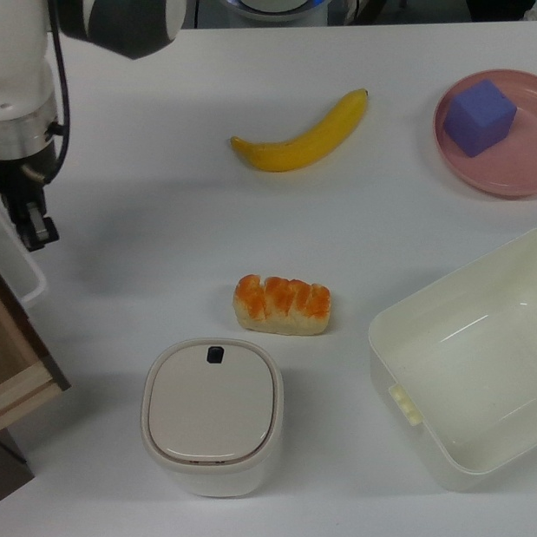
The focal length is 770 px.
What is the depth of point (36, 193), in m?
0.71
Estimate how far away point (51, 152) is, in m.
0.70
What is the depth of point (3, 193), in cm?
69.6
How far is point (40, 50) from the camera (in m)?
0.59
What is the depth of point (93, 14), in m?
0.61
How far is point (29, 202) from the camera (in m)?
0.71
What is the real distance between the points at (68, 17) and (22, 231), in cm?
24.6
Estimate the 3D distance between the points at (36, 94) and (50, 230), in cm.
15.5
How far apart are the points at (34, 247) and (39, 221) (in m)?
0.09
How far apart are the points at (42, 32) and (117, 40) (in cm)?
6.0
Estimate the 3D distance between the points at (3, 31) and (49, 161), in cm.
16.6
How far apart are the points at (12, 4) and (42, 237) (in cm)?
24.4
